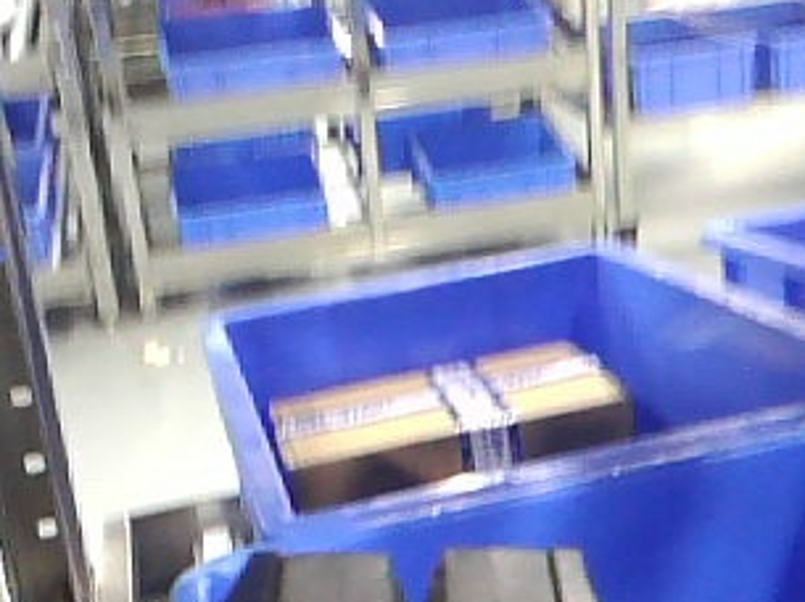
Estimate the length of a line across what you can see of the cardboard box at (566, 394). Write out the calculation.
True span ≈ 8.3 cm
Edge pixels: (506, 408), (619, 383)
Apparent span = √((619 − 506)² + (408 − 383)²) = 116 px
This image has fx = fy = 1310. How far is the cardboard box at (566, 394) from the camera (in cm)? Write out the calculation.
Distance from the camera = focal length × true span ÷ apparent span = 1310 × 8.3 ÷ 116 = 93.7 cm
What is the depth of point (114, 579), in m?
0.92
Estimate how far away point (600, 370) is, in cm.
96.4
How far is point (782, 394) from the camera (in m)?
0.77
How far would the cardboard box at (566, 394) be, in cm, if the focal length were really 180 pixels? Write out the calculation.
Distance from the camera = focal length × true span ÷ apparent span = 180 × 8.3 ÷ 116 = 12.9 cm
